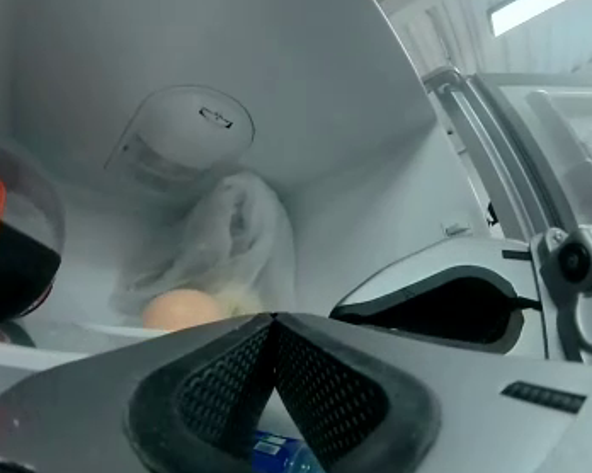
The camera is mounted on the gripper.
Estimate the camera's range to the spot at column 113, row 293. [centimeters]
32.0 centimeters.

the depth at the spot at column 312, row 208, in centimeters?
37.4 centimeters.

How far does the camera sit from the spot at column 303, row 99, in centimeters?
22.5 centimeters.

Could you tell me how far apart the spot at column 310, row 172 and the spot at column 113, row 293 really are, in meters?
0.328 meters.

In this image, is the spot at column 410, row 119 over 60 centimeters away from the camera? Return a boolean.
False

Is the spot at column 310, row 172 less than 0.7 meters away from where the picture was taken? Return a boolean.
True

